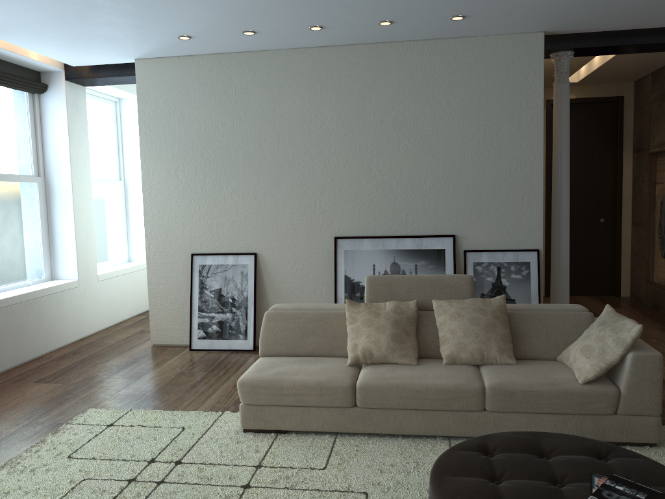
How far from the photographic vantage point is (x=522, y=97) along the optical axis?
5.38 metres

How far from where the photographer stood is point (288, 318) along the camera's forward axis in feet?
14.0

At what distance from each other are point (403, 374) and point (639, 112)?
6064 mm

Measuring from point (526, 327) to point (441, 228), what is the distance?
5.89 ft

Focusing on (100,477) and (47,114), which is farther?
(47,114)

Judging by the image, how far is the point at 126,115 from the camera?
8.13 meters

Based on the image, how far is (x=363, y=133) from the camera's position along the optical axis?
5.63m

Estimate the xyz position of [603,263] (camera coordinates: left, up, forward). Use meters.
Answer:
(-3.89, -0.20, 8.27)

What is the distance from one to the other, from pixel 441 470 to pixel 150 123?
4754mm

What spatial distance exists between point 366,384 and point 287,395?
0.51 meters

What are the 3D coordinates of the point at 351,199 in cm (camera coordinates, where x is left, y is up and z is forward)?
(-19, 49, 571)

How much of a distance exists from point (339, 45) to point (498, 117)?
1667 mm

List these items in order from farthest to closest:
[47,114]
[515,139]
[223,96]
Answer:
1. [47,114]
2. [223,96]
3. [515,139]

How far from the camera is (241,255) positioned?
19.4ft

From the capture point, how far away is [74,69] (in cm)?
632

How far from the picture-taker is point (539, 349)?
392cm

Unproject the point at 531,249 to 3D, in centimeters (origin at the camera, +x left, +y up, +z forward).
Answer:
(-189, 0, 548)

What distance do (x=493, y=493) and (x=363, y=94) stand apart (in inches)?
164

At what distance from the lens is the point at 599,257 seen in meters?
8.27

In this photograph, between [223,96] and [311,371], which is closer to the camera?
[311,371]

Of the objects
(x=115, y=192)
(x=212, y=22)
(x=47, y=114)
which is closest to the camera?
(x=212, y=22)

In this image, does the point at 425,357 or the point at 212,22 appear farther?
the point at 212,22

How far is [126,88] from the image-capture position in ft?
25.2
